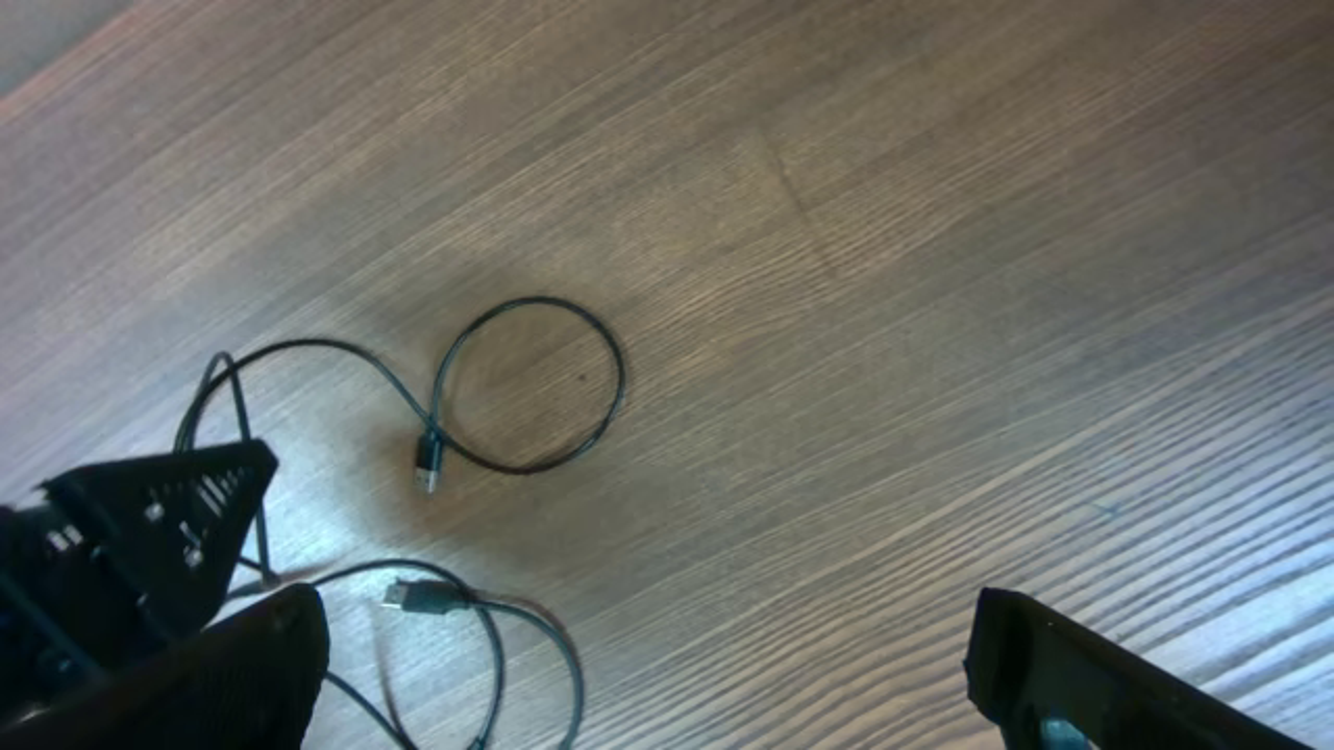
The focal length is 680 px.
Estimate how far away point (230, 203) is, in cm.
40.4
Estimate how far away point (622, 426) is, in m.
0.36
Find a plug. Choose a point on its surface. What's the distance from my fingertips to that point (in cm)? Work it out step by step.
Where the fingertips would meet: pixel (658, 621), depth ~ 9.5 cm
Plug: pixel (428, 444), depth ~ 37.3 cm
Forward = object depth - fingertip depth = 37.3 - 9.5 = 27.8 cm
Right of the fingertips ~ -12.8 cm
Down from the fingertips ~ 0.5 cm
Distance = sqrt(forward**2 + right**2 + down**2) = sqrt(27.8**2 + (-12.8)**2 + 0.5**2) = 30.6 cm
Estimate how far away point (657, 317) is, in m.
0.36
